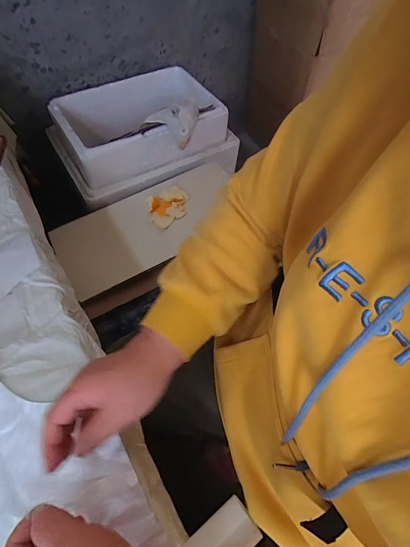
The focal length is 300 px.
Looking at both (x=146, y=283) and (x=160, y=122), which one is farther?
(x=160, y=122)

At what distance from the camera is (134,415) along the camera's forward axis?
278mm

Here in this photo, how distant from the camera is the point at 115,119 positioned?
0.93 meters

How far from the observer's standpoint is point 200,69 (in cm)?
100.8

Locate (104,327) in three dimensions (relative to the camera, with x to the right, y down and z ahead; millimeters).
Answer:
(-232, 124, 702)

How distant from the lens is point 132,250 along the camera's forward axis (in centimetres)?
72.8

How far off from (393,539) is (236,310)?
216 millimetres

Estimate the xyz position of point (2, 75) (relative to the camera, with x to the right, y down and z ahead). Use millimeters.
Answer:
(-488, -475, 733)

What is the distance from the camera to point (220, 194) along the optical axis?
0.37m

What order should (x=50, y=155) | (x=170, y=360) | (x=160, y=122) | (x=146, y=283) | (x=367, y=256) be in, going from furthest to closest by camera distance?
(x=50, y=155) > (x=160, y=122) > (x=146, y=283) > (x=170, y=360) > (x=367, y=256)

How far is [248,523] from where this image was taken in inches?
10.62

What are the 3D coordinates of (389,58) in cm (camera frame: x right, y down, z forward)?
(10.4, -12.1, 17.2)

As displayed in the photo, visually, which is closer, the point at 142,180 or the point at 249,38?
the point at 142,180

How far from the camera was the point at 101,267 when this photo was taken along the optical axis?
0.70 m

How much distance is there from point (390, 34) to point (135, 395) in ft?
1.04

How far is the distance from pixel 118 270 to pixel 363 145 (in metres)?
0.60

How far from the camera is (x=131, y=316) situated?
0.71 meters

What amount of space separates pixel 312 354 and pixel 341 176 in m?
0.13

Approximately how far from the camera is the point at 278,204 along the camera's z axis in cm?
28.6

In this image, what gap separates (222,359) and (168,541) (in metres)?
0.19

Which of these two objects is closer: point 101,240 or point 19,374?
point 19,374

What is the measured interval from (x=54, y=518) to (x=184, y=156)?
0.81 meters

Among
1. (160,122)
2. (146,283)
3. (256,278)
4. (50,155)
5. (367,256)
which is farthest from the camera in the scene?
(50,155)
